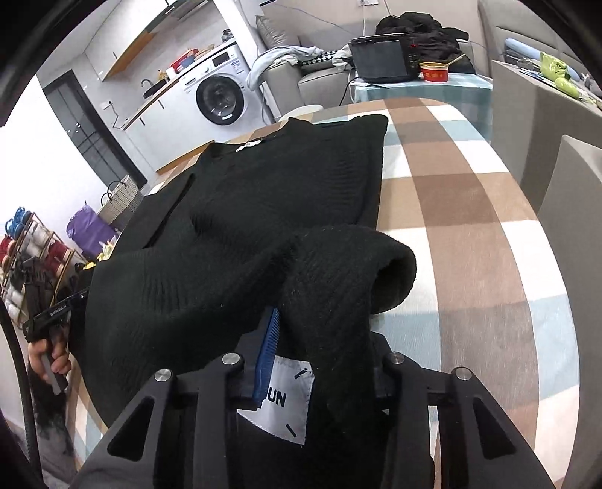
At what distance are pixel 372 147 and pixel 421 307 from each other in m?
0.18

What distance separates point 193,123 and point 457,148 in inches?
106.90

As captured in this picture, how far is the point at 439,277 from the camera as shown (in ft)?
0.46

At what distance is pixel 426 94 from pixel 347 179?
829 mm

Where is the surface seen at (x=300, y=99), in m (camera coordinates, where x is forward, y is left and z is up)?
(1.468, 0.080, 1.211)

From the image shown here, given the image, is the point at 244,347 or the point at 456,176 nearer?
the point at 244,347

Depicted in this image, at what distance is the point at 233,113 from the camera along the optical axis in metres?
1.77

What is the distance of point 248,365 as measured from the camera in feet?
0.26

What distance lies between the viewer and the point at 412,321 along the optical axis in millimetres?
129

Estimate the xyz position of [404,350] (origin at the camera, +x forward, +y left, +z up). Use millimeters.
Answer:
(120, -55, -54)

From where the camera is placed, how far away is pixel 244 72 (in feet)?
4.86

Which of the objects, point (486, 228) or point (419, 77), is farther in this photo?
point (419, 77)

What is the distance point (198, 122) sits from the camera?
2007 millimetres

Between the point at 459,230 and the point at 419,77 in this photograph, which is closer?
the point at 459,230

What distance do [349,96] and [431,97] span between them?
2.775ft

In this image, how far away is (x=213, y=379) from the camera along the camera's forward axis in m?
0.07

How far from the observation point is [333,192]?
0.21 meters
